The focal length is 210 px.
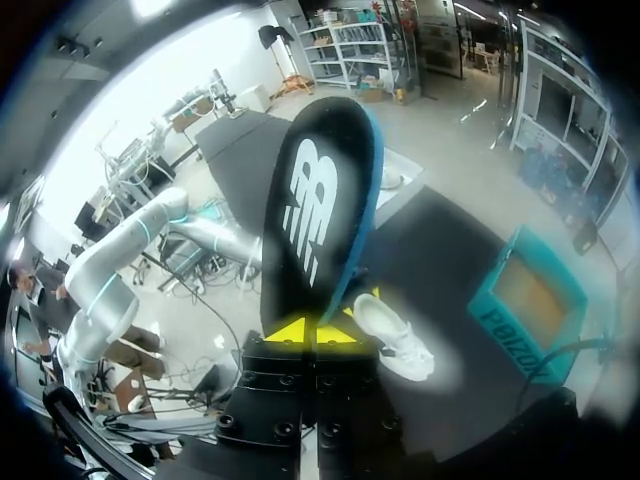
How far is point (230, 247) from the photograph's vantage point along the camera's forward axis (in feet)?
2.019

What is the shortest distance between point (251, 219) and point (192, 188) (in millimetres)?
2802

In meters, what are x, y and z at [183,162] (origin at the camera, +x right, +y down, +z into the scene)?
(-2.963, -1.825, 3.912)

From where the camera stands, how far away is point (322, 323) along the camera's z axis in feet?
0.354

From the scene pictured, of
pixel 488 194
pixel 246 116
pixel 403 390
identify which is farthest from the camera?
pixel 246 116

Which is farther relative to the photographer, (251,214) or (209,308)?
(209,308)

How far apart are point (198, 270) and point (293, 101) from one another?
382.0 cm

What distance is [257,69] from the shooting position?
323.6cm

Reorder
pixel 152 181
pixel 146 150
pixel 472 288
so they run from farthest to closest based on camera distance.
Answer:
pixel 152 181
pixel 146 150
pixel 472 288

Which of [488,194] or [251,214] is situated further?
[488,194]

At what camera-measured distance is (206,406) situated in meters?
0.854

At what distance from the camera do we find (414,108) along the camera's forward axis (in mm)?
2499

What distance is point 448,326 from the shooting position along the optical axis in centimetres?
46.9

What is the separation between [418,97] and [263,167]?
128.75 inches

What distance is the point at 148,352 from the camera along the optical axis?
149.3cm

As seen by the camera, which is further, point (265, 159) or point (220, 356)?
point (220, 356)

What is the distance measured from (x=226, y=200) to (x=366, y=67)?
3743mm

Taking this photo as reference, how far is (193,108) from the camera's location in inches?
110.59

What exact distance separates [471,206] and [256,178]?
1758 millimetres

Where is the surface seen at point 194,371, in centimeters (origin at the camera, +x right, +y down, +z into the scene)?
(-102.5, 111.3, 135.6)

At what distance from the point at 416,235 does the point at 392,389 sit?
485mm

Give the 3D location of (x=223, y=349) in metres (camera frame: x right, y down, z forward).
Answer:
(-0.711, 0.847, 1.410)

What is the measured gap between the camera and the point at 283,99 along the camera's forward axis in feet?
13.191
